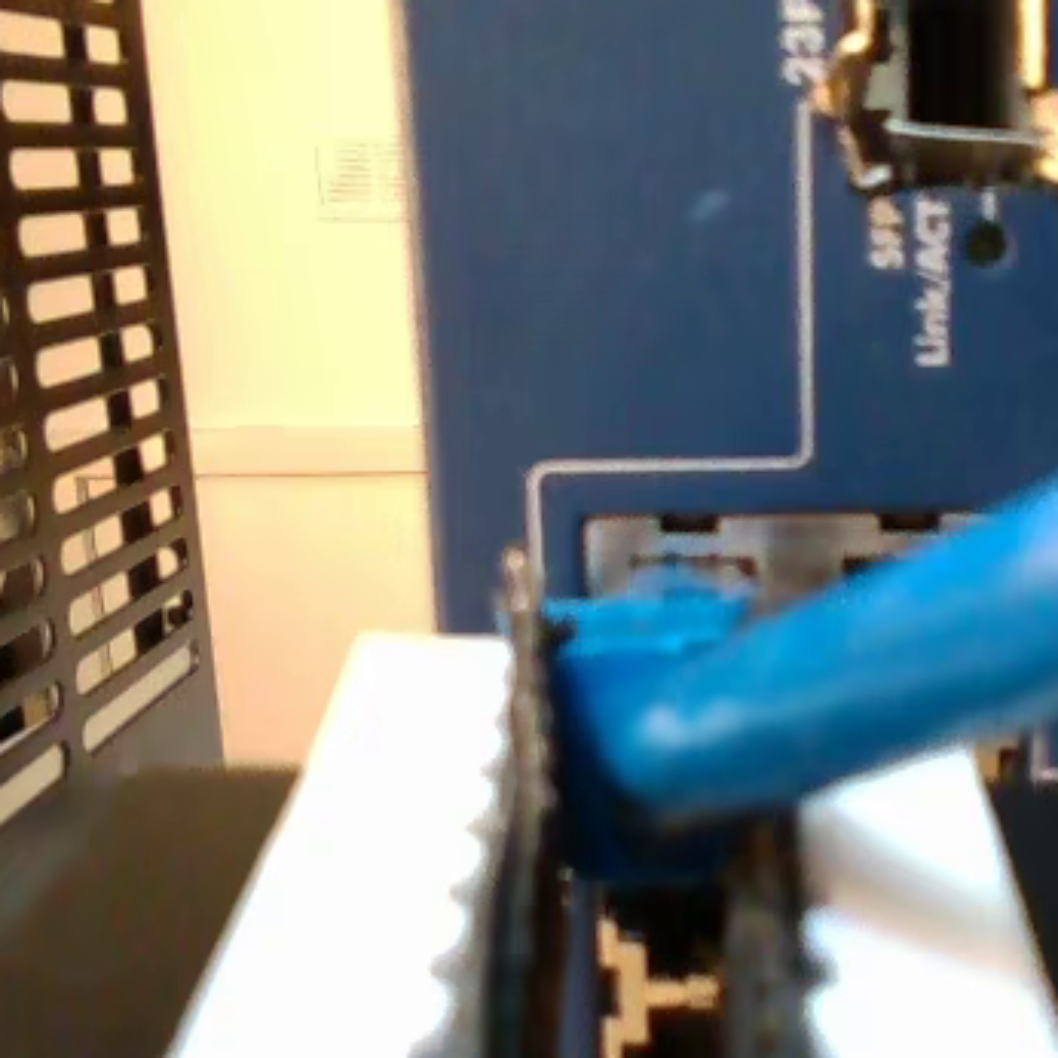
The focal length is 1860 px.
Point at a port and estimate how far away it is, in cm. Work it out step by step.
Location: (937, 90)
Endpoints: (821, 84), (1053, 84)
Apparent size = 1053 - 821 = 232 px
Actual size ~ 1.3 cm
Depth = focal length * actual size / apparent size = 1860 * 1.3 / 232 = 10.4 cm
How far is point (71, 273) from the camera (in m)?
0.457
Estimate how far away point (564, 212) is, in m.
0.109
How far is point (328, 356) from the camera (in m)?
2.124
